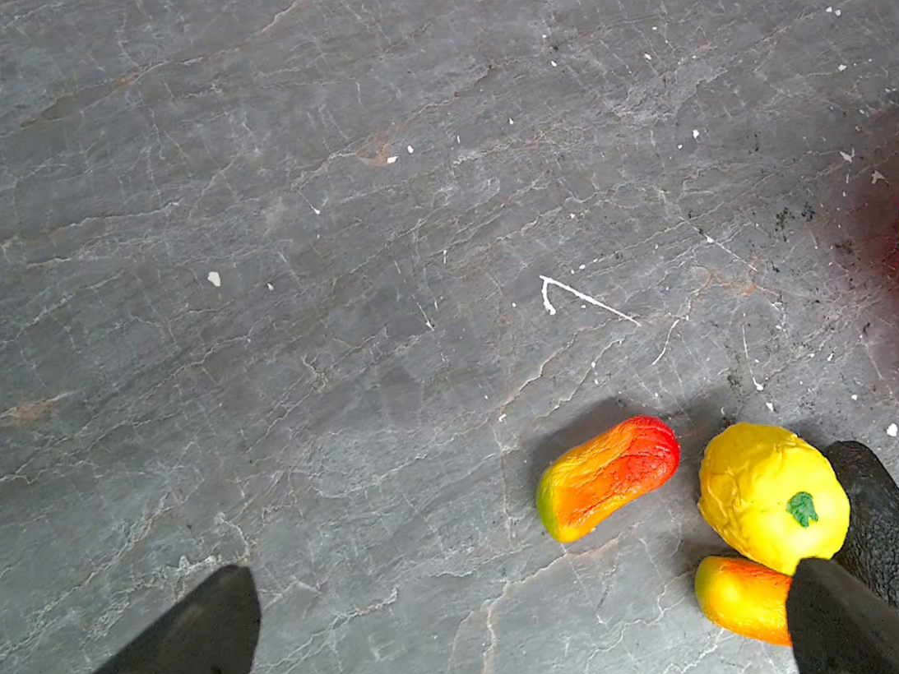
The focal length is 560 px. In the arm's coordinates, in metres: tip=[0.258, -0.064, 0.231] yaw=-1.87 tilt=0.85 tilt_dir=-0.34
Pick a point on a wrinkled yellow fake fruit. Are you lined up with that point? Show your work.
Wrinkled yellow fake fruit: at (776, 505)
Where the gripper would land if lowered straight down: (500, 551)
Error right in the image: about 0.129 m
Error up in the image: about 0.019 m
Image right, in the arm's axes = (cos(yaw), sin(yaw)) = (cos(-1.87), sin(-1.87)) = (-0.295, -0.956)
Image up, in the arm's axes = (-sin(yaw), cos(yaw)) = (0.956, -0.295)
Move = error right * image right + error up * image up = 0.129 * (-0.295, -0.956) + 0.019 * (0.956, -0.295) = (-0.020, -0.129) m
Goal = tip + move = (0.258, -0.064) + (-0.020, -0.129) = (0.238, -0.193) m
Length of the move = sqrt((-0.020)^2 + (-0.129)^2) = 0.131 m
Lined up (within 0.02 m)? 0.131 >= 0.02, so no
